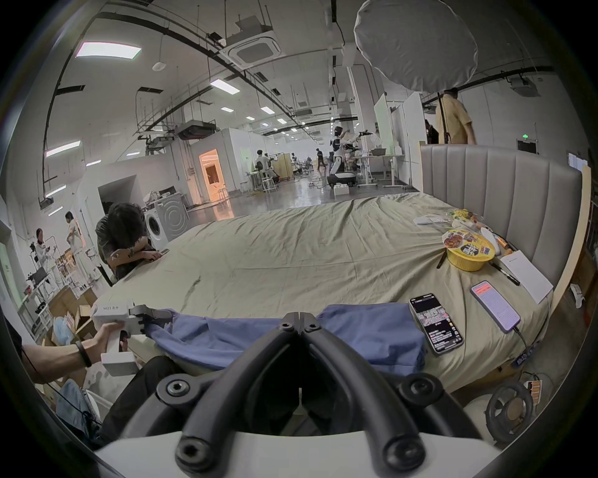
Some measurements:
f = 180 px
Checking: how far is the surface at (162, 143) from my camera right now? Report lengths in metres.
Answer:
5.141
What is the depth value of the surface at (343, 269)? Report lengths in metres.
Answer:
0.504
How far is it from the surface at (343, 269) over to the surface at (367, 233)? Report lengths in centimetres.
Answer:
25.4
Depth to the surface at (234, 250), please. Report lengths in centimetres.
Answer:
77.5
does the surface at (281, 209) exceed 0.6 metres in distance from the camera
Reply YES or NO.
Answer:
YES
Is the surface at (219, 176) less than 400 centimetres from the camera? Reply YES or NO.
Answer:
NO
